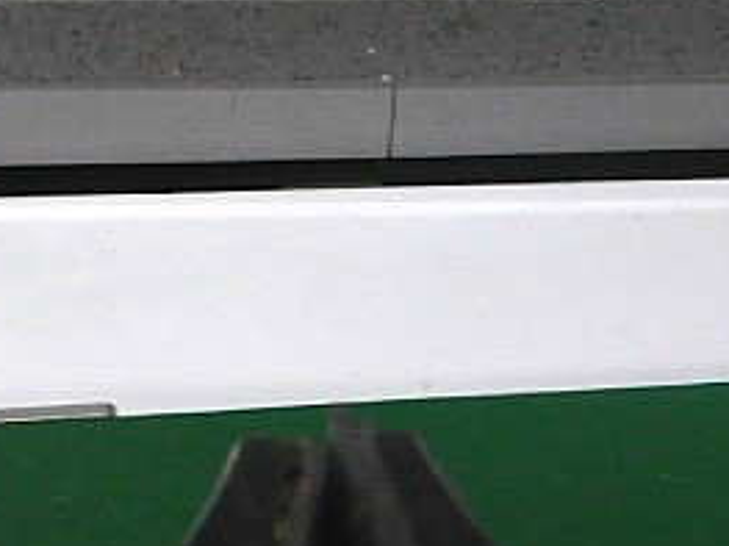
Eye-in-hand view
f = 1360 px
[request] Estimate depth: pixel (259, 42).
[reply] about 52.7 cm
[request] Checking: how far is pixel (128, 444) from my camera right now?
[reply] about 38.2 cm
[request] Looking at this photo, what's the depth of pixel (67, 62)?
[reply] about 52.7 cm
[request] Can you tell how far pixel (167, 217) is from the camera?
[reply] about 56.3 cm
